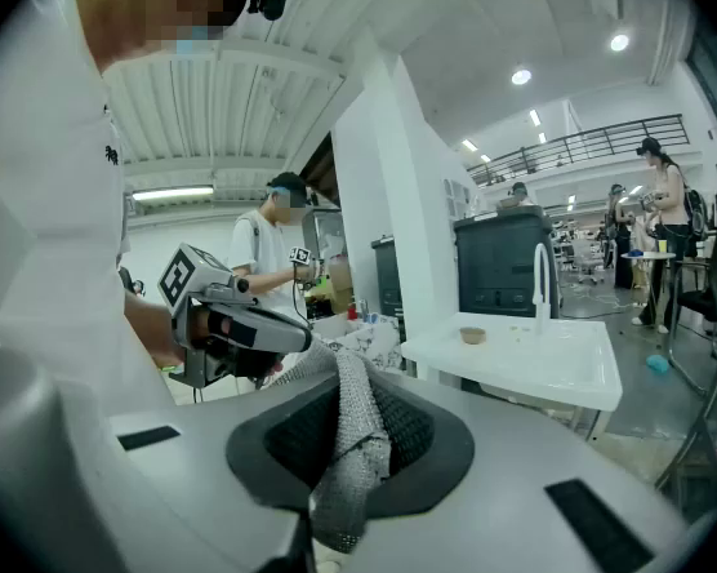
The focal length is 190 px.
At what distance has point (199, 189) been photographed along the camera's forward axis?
6.950 ft

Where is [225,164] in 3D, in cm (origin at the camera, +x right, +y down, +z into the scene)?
(-168.1, -153.0, 192.7)

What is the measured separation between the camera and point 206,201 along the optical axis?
103.17 inches

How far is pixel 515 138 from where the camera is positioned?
2847mm

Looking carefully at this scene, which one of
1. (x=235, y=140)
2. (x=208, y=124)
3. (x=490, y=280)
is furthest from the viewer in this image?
(x=235, y=140)

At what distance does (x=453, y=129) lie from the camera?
2.44m

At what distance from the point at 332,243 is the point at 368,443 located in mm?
2550

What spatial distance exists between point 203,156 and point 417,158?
263.5cm

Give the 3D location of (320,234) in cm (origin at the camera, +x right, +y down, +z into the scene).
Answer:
(-50.4, -69.3, 251.4)

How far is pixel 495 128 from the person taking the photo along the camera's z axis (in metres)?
3.02

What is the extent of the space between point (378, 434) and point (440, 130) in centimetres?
338.4

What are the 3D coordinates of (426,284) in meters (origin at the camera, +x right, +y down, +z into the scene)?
(0.328, -0.008, 0.922)

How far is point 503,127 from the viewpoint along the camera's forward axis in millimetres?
2921

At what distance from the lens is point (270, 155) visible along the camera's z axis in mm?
2276

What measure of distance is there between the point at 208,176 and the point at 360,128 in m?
2.12

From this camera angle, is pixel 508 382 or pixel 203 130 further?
pixel 203 130

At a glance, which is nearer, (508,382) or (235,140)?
(508,382)

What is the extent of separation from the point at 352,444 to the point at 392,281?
4.566 ft

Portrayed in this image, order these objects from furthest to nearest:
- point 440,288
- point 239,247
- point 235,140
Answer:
point 235,140, point 440,288, point 239,247

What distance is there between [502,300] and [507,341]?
14.46 inches

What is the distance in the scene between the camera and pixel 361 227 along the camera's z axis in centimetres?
167.6

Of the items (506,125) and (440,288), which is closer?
(440,288)

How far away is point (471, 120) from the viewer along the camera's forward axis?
118.58 inches
